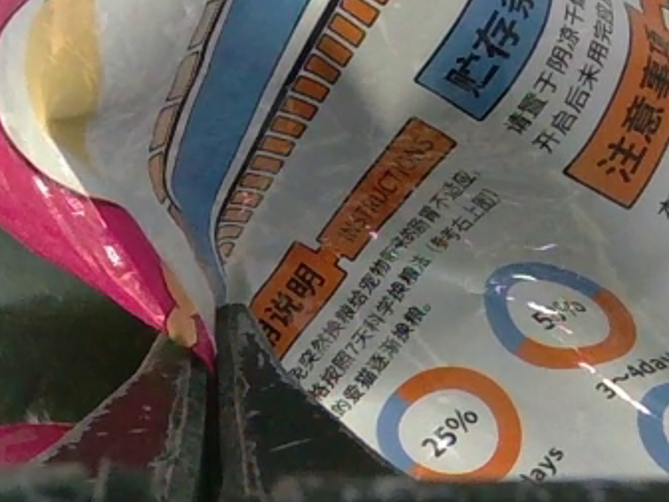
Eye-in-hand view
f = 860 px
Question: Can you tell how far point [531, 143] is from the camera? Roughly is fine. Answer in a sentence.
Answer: The distance from the camera to point [531, 143] comes out to 12 cm.

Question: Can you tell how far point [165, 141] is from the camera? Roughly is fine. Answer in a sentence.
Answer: The distance from the camera to point [165, 141] comes out to 11 cm.

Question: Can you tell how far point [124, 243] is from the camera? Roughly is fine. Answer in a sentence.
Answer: The distance from the camera to point [124, 243] comes out to 12 cm.

